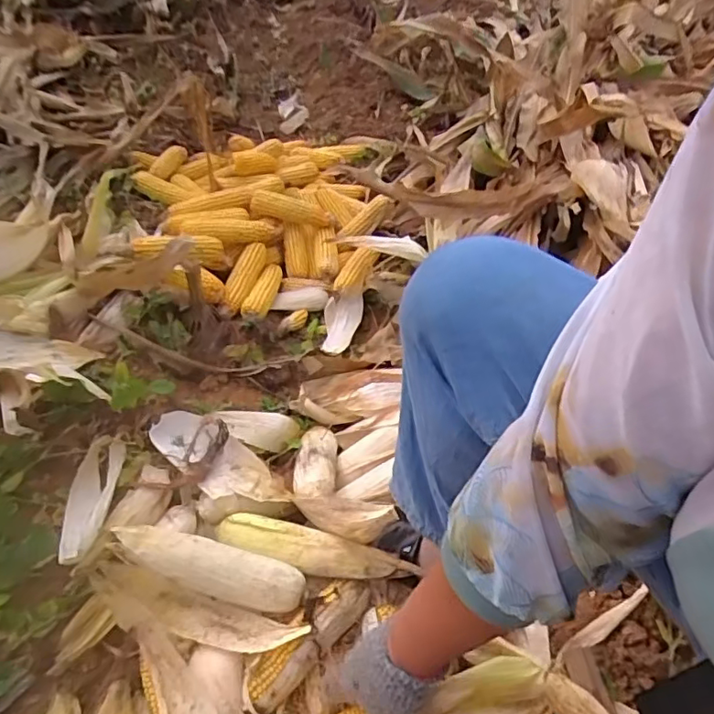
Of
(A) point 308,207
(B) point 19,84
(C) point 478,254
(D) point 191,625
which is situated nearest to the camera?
(C) point 478,254

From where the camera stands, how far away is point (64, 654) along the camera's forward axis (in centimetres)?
57.0

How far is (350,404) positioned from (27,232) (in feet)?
2.255

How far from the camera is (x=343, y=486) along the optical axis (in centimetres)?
83.7

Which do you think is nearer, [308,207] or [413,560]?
[413,560]

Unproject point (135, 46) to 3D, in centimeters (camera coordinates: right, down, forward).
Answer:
(-92.4, -129.9, 234.4)

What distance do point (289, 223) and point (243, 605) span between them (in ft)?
2.914

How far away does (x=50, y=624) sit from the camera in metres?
0.599

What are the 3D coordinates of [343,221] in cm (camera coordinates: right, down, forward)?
(-3.2, -32.7, 135.0)

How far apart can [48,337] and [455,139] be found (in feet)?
3.739

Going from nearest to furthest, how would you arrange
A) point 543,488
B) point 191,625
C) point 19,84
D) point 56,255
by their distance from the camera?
point 543,488 < point 191,625 < point 56,255 < point 19,84

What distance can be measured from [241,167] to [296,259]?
0.988ft

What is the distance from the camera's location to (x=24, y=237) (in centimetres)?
104.8

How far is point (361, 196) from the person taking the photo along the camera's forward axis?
4.910ft

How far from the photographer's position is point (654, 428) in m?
0.239

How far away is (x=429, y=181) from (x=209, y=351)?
0.772 metres

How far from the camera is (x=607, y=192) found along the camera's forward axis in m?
1.192

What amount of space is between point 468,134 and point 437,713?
1.416 meters

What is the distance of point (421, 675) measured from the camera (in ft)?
1.470

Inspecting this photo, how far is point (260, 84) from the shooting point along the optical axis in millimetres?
2407

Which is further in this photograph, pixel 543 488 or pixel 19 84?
pixel 19 84

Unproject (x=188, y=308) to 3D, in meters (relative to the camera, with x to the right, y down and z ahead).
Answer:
(-0.321, -0.093, 1.064)

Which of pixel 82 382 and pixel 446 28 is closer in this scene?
pixel 82 382
